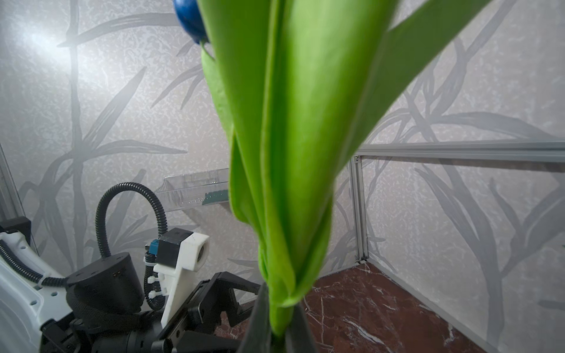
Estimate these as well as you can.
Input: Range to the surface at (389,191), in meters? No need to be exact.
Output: approx. 0.63 m
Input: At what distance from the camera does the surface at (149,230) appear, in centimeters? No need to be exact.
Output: approx. 62 cm
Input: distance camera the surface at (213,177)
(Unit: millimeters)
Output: approx. 643 mm
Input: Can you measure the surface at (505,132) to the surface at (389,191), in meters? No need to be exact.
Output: approx. 0.31 m
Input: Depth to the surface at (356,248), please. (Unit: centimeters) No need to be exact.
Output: approx. 81 cm
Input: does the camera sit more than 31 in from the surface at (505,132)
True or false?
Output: false
